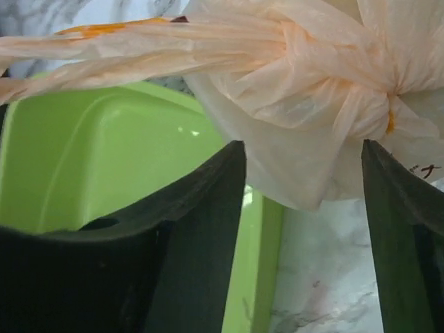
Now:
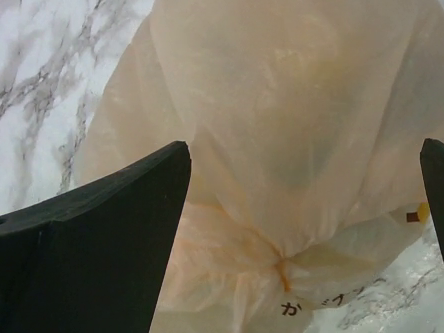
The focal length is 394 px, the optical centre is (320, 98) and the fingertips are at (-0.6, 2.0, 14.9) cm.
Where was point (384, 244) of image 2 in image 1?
out of view
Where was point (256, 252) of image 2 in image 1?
[379, 65]
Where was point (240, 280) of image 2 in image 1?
[353, 93]
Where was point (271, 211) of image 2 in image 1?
[407, 22]
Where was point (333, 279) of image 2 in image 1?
[437, 136]
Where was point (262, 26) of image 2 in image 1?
out of view
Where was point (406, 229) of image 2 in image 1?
out of view
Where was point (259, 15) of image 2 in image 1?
out of view
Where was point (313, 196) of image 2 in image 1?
out of view
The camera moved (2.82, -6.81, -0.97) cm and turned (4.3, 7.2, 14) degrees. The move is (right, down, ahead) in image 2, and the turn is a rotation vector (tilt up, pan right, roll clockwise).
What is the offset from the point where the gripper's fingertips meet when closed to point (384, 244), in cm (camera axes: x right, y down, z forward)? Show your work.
Match in image 1: out of view, so can't triangulate
Estimated depth ≈ 20.6 cm
Right of the camera = (x - centre x) × depth / focal length = (384 - 320) × 20.6 / 394 = 3.3 cm
Down from the camera = (y - centre y) × depth / focal length = (244 - 98) × 20.6 / 394 = 7.6 cm
Offset = (right, down, depth) - fingertips = (3.3, 7.6, 20.6) - (-0.6, 2.0, 14.9) = (3.9, 5.6, 5.7) cm
Between the fingers? no
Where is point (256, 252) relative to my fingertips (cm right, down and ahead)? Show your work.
Match in image 1: (379, 65)
Lens distortion: small
With the camera's turn undone = (379, 65) rotated by (-4.3, -7.2, -14) degrees = (323, 87)
Shift in y = 87 - 252 = -165 px
Pixels from centre = 87 - 98 = -11 px
Depth = (focal length × move down - pixels from centre × move ahead) / shift = (394 × (-6.81) - (-11) × (-0.97)) / (-165) = (-2683.14 - 10.67) / (-165) = -2693.81 / (-165) = 16.3 cm
Right of the camera = (x - centre x) × depth / focal length = (256 - 320) × 16.3 / 394 = -2.6 cm
Down from the camera = (y - centre y) × depth / focal length = (252 - 98) × 16.3 / 394 = 6.4 cm
Offset = (right, down, depth) - fingertips = (-2.6, 6.4, 16.3) - (-0.6, 2.0, 14.9) = (-2.0, 4.4, 1.4) cm
Between the fingers? no
